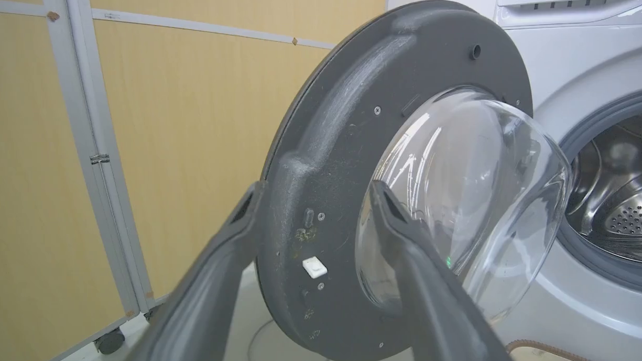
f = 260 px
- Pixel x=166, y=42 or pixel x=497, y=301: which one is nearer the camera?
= pixel x=497, y=301
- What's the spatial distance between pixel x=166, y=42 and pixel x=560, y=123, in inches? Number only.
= 31.7
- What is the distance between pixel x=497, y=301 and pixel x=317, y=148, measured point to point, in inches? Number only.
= 11.5
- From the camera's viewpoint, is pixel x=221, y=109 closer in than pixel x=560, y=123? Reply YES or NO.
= NO.
